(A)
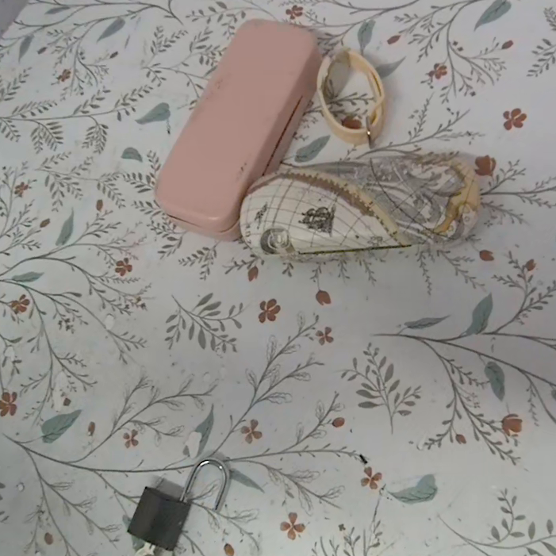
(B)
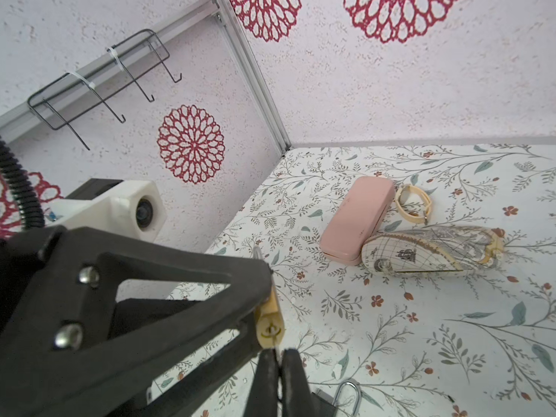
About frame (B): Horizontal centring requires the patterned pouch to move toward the left.
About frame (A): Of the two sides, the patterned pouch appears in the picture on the right.
